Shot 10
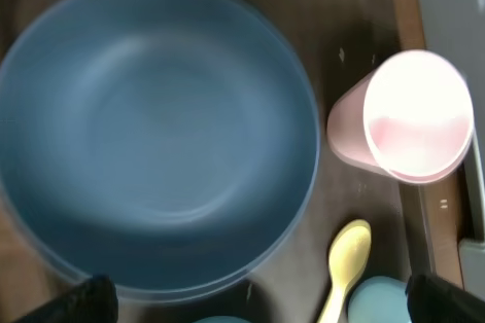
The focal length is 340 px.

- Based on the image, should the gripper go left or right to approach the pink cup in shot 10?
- Right.
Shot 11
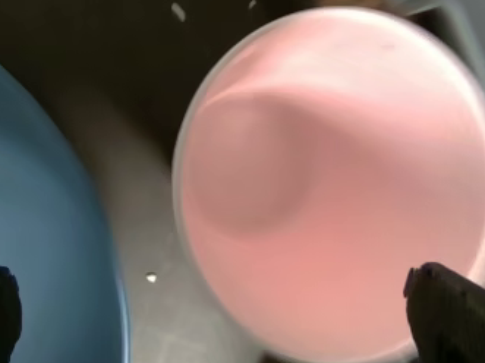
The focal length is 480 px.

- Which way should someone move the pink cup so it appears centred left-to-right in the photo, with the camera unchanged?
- Left.
